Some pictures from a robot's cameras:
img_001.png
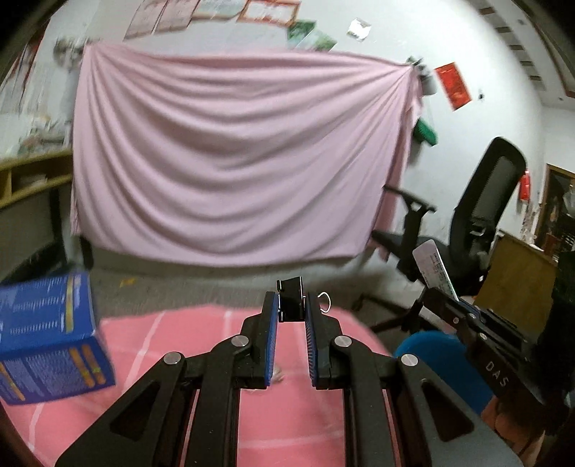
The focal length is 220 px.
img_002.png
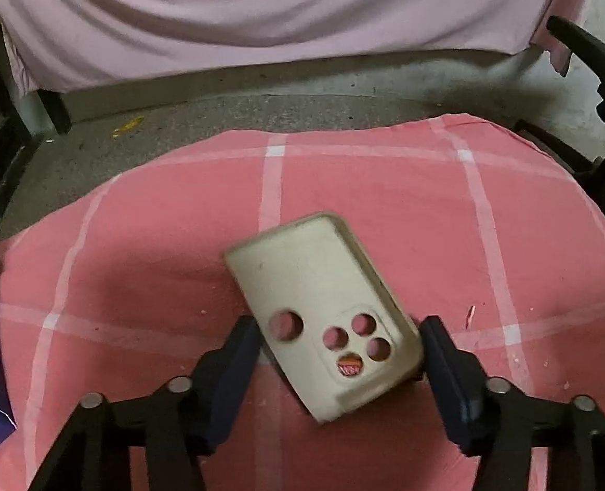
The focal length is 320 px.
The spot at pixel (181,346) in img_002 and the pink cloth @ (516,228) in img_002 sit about 162 mm from each other.
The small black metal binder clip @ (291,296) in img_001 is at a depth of 114 mm.
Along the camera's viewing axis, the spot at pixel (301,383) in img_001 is 214 mm out.
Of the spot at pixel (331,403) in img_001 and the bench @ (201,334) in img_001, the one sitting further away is the bench @ (201,334) in img_001.
